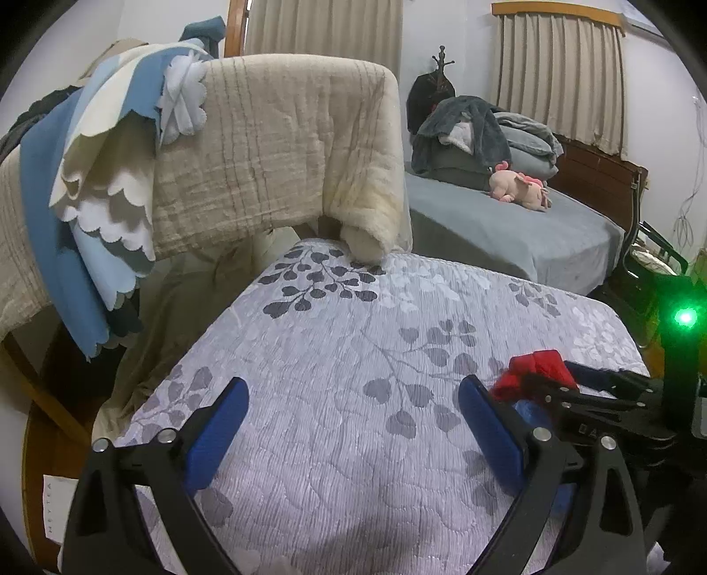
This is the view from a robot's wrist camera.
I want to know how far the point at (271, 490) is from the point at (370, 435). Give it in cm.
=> 8.1 centimetres
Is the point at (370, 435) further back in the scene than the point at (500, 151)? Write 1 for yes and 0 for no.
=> 0
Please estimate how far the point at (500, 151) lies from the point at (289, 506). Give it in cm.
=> 148.9 centimetres
